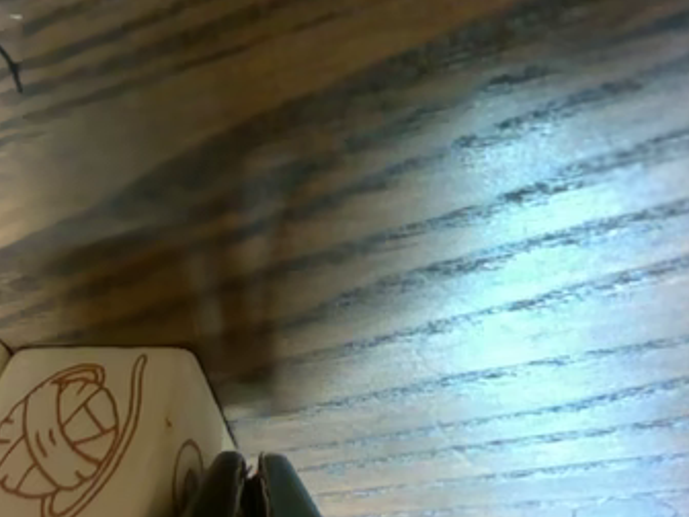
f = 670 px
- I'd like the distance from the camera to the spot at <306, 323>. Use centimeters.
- 8.7 centimetres
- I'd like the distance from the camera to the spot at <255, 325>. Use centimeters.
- 8.8 centimetres
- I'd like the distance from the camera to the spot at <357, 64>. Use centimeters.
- 6.2 centimetres
